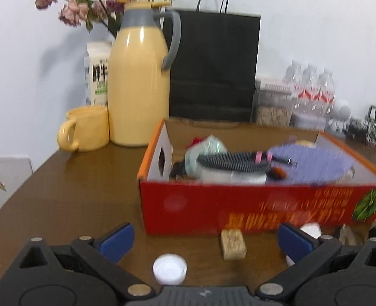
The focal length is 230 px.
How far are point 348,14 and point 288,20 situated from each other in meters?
0.271

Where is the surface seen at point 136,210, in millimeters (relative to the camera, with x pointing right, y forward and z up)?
(-66, 276, -72)

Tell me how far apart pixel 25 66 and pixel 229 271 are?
0.900 metres

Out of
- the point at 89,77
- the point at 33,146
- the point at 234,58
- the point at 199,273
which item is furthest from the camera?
the point at 33,146

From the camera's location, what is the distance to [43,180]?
0.332 m

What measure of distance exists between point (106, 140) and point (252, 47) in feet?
1.411

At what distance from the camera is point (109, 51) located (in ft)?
1.639

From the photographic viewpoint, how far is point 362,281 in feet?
0.152

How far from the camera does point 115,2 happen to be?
0.407m

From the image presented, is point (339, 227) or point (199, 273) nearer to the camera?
point (199, 273)

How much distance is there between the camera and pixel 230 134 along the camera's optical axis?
425mm

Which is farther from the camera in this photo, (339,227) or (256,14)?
(256,14)

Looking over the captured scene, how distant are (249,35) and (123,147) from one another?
0.418 meters

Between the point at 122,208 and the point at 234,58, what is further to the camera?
the point at 234,58

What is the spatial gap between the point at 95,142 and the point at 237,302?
45.7cm

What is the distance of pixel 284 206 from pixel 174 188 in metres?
0.115

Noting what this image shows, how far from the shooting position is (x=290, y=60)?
0.647 m

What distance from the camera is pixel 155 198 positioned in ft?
0.692

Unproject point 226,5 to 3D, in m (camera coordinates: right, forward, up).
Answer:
(0.099, 0.536, 0.419)

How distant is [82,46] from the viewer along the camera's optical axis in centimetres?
62.5

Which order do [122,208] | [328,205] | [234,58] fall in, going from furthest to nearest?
1. [234,58]
2. [122,208]
3. [328,205]

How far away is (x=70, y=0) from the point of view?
0.378 m

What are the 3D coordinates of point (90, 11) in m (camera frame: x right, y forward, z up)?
(-0.255, 0.455, 0.363)
